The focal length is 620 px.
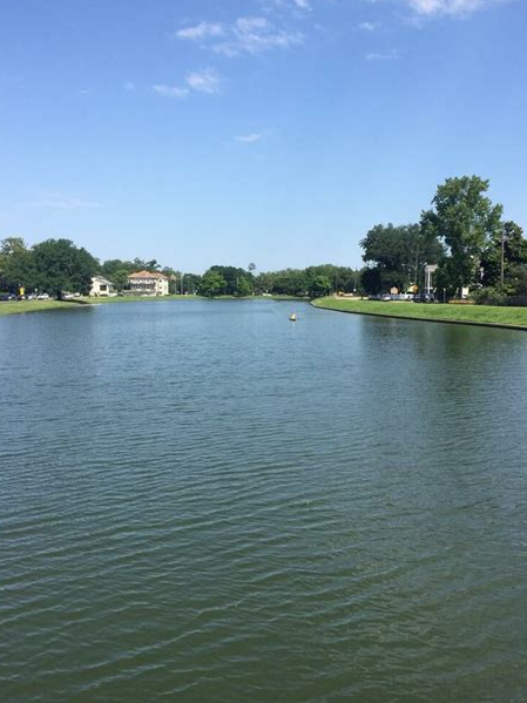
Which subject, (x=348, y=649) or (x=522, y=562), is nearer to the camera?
(x=348, y=649)

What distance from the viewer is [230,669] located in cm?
606

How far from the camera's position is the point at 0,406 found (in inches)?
758

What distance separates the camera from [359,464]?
43.1 feet

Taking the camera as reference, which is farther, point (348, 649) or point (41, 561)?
point (41, 561)

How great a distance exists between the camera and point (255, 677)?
5.94 metres

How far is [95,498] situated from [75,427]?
577cm

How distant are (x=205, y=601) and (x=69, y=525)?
3.31 m

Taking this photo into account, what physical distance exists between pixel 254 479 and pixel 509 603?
18.3 ft

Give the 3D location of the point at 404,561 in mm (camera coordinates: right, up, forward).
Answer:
(1928, -2878, 8471)

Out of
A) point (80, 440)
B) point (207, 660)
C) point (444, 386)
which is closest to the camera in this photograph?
point (207, 660)

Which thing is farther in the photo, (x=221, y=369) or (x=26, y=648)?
(x=221, y=369)

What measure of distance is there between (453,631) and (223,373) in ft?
69.1

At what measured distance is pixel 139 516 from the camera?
9.96 m

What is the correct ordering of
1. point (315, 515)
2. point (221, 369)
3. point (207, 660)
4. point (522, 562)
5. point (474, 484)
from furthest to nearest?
point (221, 369) → point (474, 484) → point (315, 515) → point (522, 562) → point (207, 660)

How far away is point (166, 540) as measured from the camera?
9084mm

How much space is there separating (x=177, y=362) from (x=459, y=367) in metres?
14.1

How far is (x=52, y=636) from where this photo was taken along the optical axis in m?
6.65

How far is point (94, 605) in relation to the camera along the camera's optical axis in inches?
287

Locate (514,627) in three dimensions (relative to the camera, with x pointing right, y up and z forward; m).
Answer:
(2.77, -3.04, 6.81)

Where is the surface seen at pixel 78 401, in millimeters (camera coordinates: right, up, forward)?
(-6011, -1640, 20104)

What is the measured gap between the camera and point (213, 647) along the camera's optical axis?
644cm

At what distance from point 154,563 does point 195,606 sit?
128 cm
